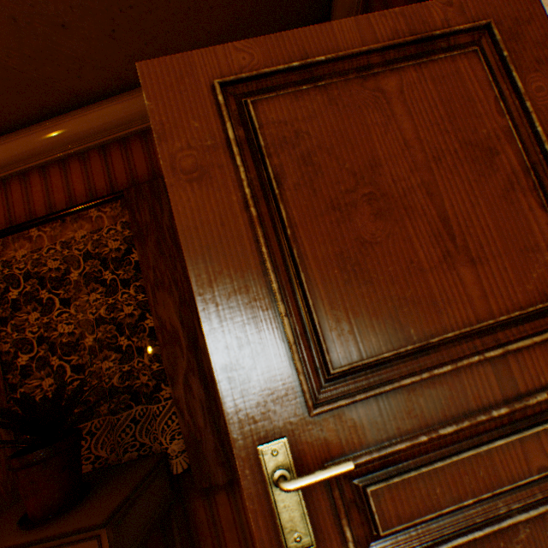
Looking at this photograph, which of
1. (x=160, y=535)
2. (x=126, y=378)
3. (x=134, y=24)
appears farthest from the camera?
(x=126, y=378)

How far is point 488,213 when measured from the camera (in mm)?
742

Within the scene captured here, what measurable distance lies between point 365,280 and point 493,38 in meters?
0.85

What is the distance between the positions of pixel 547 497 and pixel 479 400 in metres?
0.26

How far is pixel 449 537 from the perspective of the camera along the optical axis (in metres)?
0.63

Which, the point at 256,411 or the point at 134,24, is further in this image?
the point at 134,24

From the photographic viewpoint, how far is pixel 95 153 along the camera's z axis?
200 cm

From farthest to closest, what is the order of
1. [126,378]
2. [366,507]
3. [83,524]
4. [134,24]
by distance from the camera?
1. [126,378]
2. [134,24]
3. [83,524]
4. [366,507]

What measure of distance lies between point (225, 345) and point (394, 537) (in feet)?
1.93

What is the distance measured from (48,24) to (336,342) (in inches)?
82.2

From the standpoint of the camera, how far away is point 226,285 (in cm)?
69

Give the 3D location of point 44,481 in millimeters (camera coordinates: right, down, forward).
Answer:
(-1042, 941, 1242)

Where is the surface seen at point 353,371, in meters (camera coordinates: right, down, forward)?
(0.20, 0.24, 0.68)

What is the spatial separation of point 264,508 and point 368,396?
0.35m

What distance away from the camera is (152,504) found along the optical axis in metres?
1.40

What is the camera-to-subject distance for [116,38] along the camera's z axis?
156cm

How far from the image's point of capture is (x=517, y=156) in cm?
77

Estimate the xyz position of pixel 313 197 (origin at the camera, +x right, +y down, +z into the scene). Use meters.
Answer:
(0.11, -0.20, 0.73)

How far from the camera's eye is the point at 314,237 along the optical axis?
712 mm

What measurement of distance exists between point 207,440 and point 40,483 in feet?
2.48

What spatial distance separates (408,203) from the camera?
736 mm

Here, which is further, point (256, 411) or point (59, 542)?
point (59, 542)

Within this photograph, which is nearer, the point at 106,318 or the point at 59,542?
the point at 59,542
